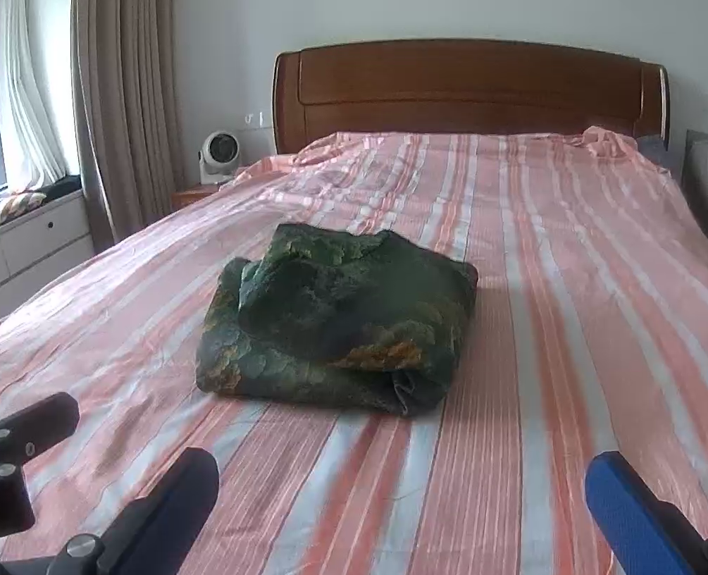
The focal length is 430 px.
Which one's further back, point x=598, y=563 or point x=57, y=367?
A) point x=598, y=563
B) point x=57, y=367
B
Depth estimate for point x=459, y=292, please.
A) 515 millimetres
B) 1126 millimetres
A
Estimate the distance that separates point x=586, y=108 and point x=598, y=563.
A) 1097 millimetres
B) 628 millimetres
C) 1916 millimetres
D) 3346 millimetres
C
Point x=206, y=201 or point x=76, y=523, which one's closer?
A) point x=76, y=523
B) point x=206, y=201
A
Point x=287, y=113 closer than 4000 millimetres to the lens?
A) No
B) Yes
B
How far from the camera would you say point x=586, y=108 is?
A) 6730 millimetres
B) 3302 millimetres
C) 1620 millimetres
C
How much is the distance from point x=76, y=523 to point x=206, y=201?
A) 1925 millimetres
B) 1355 millimetres
B
